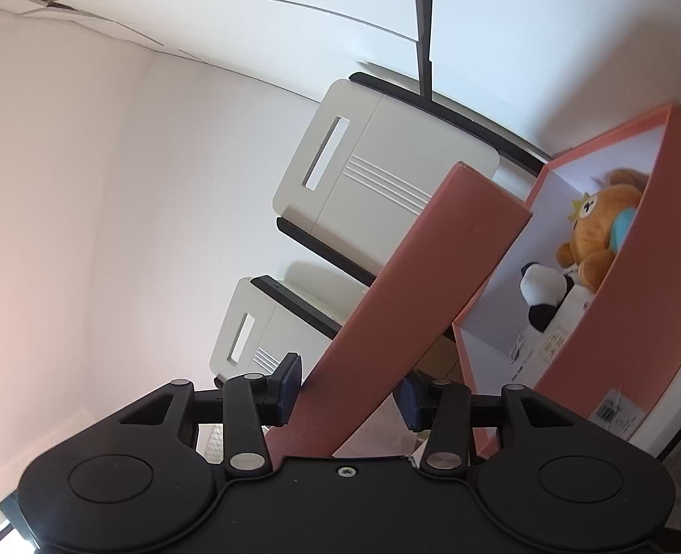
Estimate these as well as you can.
Is pixel <298, 325> set back farther from the camera than pixel <326, 9>?
yes
Is the distance from the camera to pixel <475, 247> smaller than the distance from the camera to pixel <343, 39>?
yes
Compare pixel <503, 132> with pixel <246, 190>: which one is closer to the camera?
pixel <503, 132>
